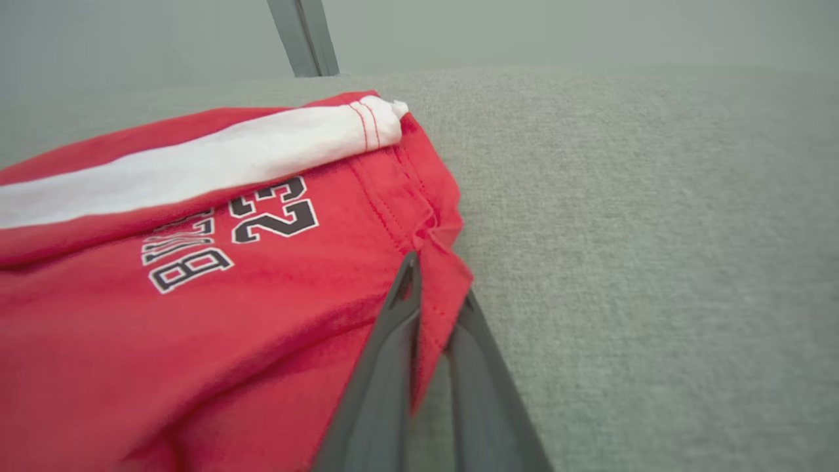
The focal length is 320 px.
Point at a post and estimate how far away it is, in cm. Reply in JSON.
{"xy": [305, 37], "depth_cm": 48.6}
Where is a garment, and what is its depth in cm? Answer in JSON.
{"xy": [196, 261], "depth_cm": 11.3}
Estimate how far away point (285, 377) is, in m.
0.093
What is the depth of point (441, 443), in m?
0.085
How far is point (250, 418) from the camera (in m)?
0.087
